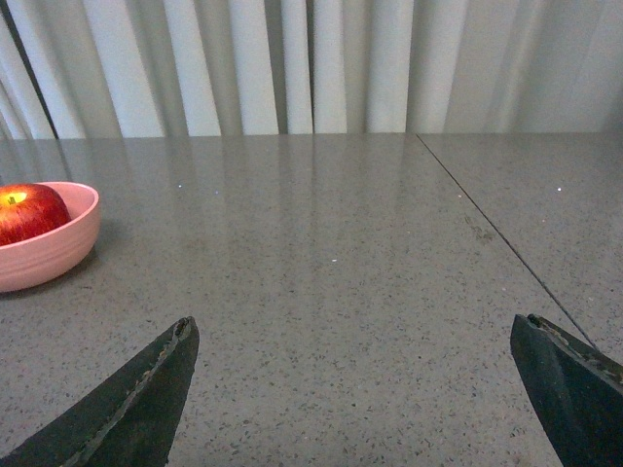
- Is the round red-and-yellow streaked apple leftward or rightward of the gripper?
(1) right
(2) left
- (2) left
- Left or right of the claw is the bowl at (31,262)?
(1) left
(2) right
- (1) left
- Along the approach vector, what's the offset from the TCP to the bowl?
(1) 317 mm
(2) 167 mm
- (2) 167 mm
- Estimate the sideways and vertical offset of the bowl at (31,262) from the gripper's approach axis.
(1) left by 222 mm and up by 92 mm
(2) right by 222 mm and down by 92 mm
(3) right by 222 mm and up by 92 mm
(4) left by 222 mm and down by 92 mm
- (4) left by 222 mm and down by 92 mm
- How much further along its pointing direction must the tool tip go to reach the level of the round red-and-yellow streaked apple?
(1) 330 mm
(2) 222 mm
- (2) 222 mm
